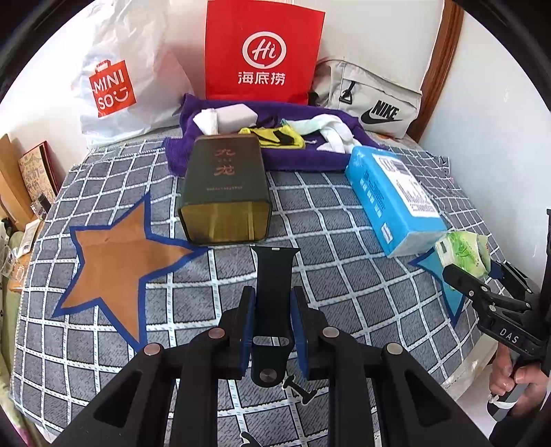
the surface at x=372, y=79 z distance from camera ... 35.9 centimetres
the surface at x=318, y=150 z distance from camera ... 27.7 centimetres
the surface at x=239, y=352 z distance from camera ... 6.9 centimetres
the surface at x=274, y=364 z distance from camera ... 10.2 centimetres
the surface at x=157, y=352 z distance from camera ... 6.1 centimetres
